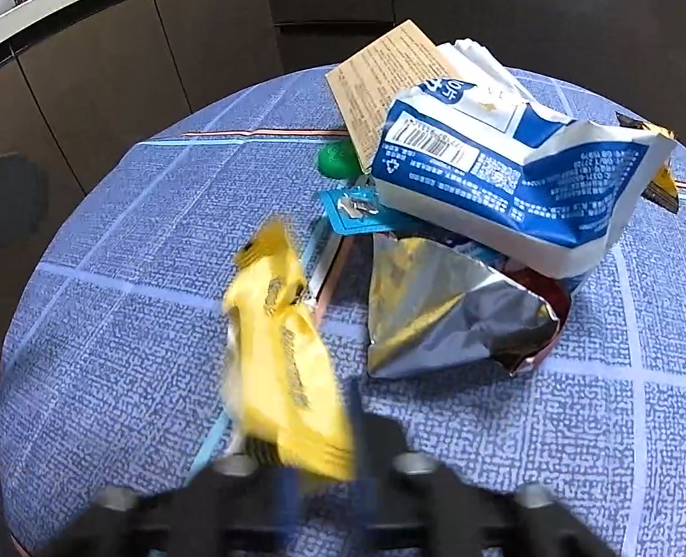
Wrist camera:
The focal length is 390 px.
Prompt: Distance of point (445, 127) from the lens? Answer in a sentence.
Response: From where the picture was taken, point (445, 127) is about 14.3 cm away.

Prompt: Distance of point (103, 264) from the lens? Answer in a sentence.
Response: From where the picture was taken, point (103, 264) is about 21.8 cm away.

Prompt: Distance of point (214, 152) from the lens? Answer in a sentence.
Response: From where the picture was taken, point (214, 152) is about 29.3 cm away.

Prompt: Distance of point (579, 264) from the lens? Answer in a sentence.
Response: From where the picture was taken, point (579, 264) is about 11.7 cm away.

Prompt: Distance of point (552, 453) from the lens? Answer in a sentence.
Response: From where the picture was taken, point (552, 453) is about 12.0 cm away.

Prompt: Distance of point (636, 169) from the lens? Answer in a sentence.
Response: From where the picture was taken, point (636, 169) is about 10.5 cm away.

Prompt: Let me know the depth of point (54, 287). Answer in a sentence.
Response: The camera is separated from point (54, 287) by 20.9 cm.

